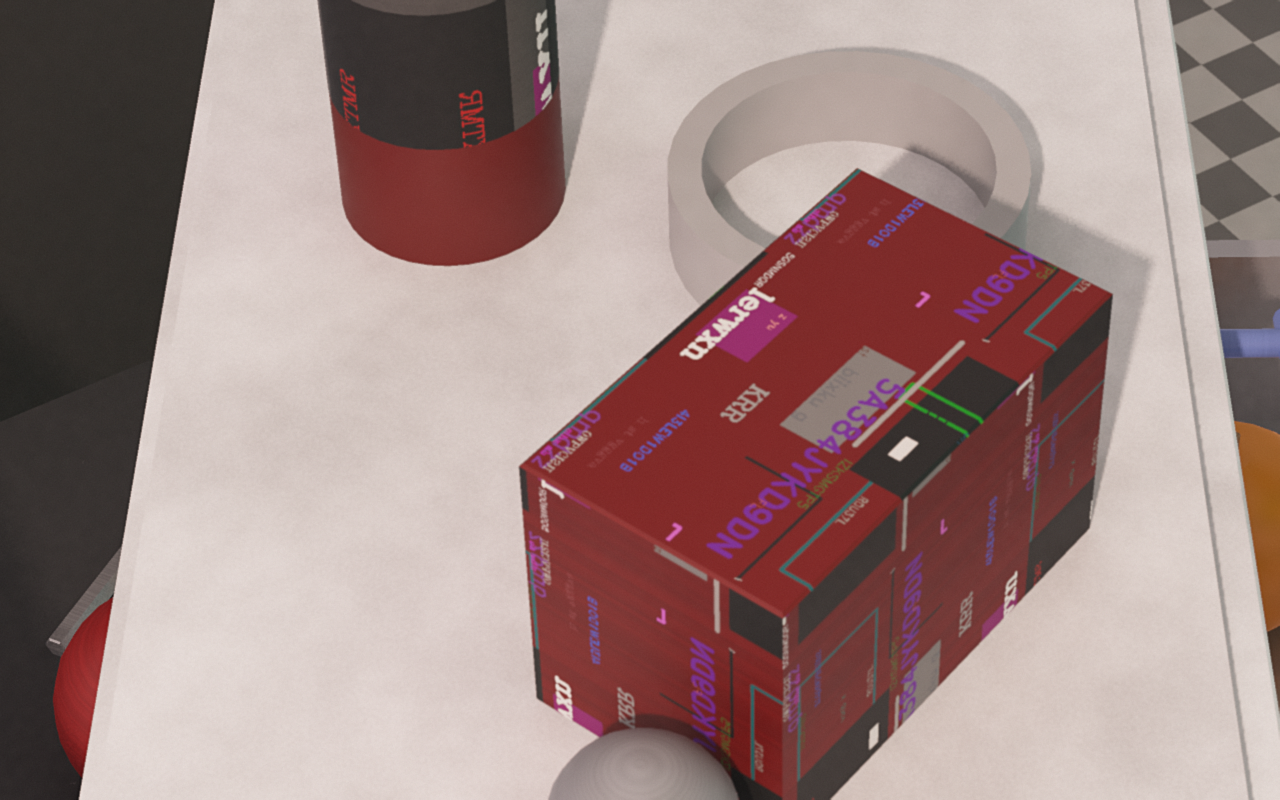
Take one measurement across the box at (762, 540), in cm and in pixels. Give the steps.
Real span: about 14.7 cm
Opposite edges: (584, 727), (1035, 255)
Apparent span = sqrt((1035 - 584)^2 + (727 - 255)^2) = 653 px
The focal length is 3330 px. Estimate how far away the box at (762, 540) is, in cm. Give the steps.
Distance from the camera = focal length * real span / apparent span = 3330 * 14.7 / 653 = 75.0 cm
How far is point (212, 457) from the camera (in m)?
0.824
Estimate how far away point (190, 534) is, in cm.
80.6
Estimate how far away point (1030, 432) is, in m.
0.741
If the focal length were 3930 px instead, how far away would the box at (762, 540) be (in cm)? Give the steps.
Distance from the camera = focal length * real span / apparent span = 3930 * 14.7 / 653 = 88.5 cm
